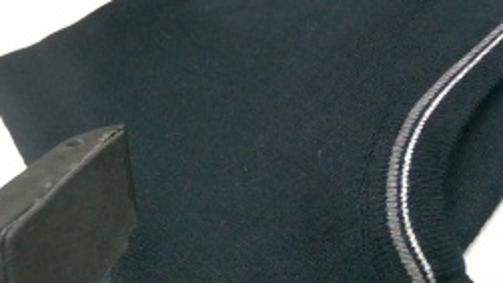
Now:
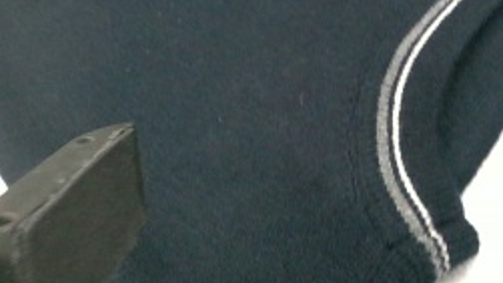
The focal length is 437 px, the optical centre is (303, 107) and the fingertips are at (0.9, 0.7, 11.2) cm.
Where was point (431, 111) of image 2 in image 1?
[439, 172]
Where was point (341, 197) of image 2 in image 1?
[351, 248]
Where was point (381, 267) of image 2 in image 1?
out of view
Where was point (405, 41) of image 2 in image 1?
[418, 104]
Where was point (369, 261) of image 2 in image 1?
out of view
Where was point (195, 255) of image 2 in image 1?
out of view
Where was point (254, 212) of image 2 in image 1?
[271, 256]
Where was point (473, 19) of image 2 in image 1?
[482, 86]
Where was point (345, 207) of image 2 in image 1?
[354, 257]
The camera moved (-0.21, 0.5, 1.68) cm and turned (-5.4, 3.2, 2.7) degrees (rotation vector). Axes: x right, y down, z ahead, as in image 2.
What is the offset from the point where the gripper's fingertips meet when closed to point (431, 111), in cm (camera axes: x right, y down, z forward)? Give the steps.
In image 1: (439, 172)
Lens distortion: small
With the camera's turn undone = (439, 172) rotated by (5.4, -3.2, -2.7) degrees = (413, 124)
Shift in x = 413 − 431 = -18 px
Pixels from centre = 413 − 303 = 110 px
Depth = (focal length × move right − pixels from centre × move ahead) ÷ shift = (437 × (-0.21) − 110 × 1.68) ÷ (-18) = (-91.77 − 184.8) ÷ (-18) = -276.57 ÷ (-18) = 15.4 cm
Right of the camera = (x − centre x) × depth ÷ focal length = (431 − 303) × 15.4 ÷ 437 = 4.5 cm
Down from the camera = (y − centre y) × depth ÷ focal length = (111 − 107) × 15.4 ÷ 437 = 0.1 cm
From the fingertips = (right, down, depth) − fingertips = (4.5, 0.1, 15.4) − (0.9, 0.7, 11.2) = (3.6, -0.6, 4.2) cm
Between the fingers? no
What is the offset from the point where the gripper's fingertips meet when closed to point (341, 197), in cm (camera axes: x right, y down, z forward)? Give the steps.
In image 1: (351, 248)
Lens distortion: small
With the camera's turn undone = (351, 248) rotated by (5.4, -3.2, -2.7) degrees = (331, 201)
Shift in x = 331 − 341 = -10 px
Pixels from centre = 331 − 303 = 28 px
Depth = (focal length × move right − pixels from centre × move ahead) ÷ shift = (437 × (-0.21) − 28 × 1.68) ÷ (-10) = (-91.77 − 47.04) ÷ (-10) = -138.81 ÷ (-10) = 13.9 cm
Right of the camera = (x − centre x) × depth ÷ focal length = (341 − 303) × 13.9 ÷ 437 = 1.2 cm
Down from the camera = (y − centre y) × depth ÷ focal length = (197 − 107) × 13.9 ÷ 437 = 2.9 cm
From the fingertips = (right, down, depth) − fingertips = (1.2, 2.9, 13.9) − (0.9, 0.7, 11.2) = (0.3, 2.2, 2.7) cm
Between the fingers? no
